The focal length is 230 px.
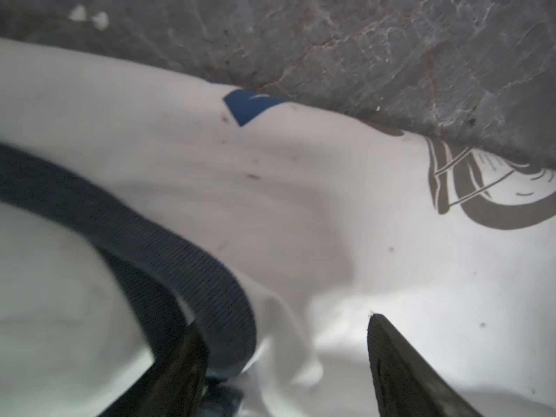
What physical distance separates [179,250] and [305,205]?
5.5 centimetres

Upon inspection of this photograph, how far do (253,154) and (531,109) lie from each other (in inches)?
5.29

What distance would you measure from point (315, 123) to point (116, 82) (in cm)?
7.9

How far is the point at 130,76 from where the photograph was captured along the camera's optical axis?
0.298 ft

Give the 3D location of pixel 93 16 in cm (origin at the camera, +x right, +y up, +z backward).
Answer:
(-6.4, 6.3, -8.3)

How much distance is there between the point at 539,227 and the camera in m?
0.108

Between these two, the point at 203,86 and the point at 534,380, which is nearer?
the point at 203,86

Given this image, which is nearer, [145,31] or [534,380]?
[145,31]

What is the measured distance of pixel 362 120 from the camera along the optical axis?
3.84 inches

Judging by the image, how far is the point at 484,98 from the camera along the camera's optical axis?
0.332 feet

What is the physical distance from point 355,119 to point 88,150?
0.348 feet

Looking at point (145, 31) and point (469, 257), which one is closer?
point (145, 31)

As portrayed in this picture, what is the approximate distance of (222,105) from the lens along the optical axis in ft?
0.311

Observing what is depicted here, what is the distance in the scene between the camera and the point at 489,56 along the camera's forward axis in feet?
0.324

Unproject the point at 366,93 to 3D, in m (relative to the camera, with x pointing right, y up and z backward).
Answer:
(0.038, 0.046, -0.096)

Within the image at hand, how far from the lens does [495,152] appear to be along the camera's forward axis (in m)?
0.104

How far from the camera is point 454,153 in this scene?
10.4 centimetres

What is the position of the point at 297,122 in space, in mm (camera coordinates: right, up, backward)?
(9, 34, -97)

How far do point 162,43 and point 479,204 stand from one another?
151mm

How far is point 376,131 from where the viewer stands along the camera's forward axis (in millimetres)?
99

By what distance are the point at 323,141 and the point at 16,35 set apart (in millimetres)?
114
